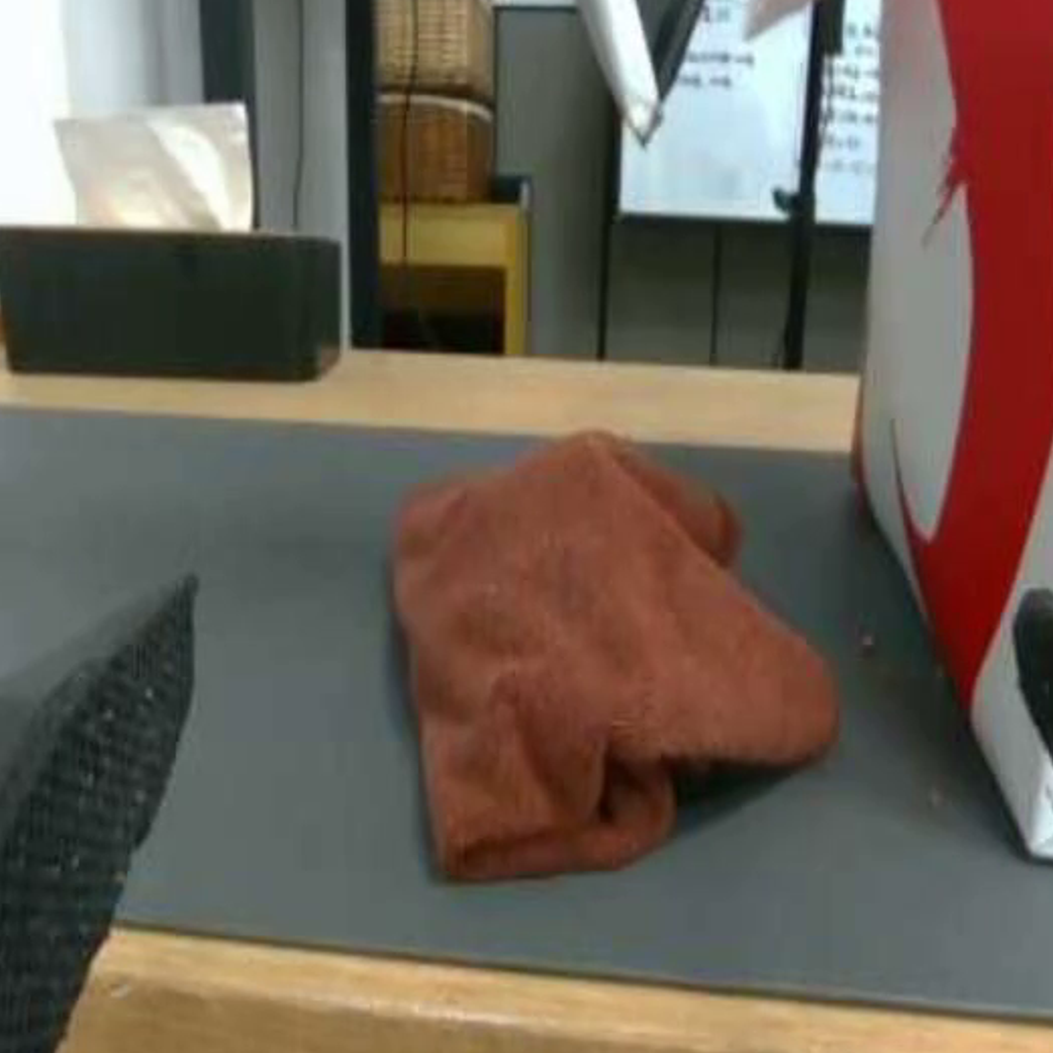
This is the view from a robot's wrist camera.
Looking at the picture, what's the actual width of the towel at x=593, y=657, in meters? Just about 0.089 m.
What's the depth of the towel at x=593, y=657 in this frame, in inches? Around 8.9 in.
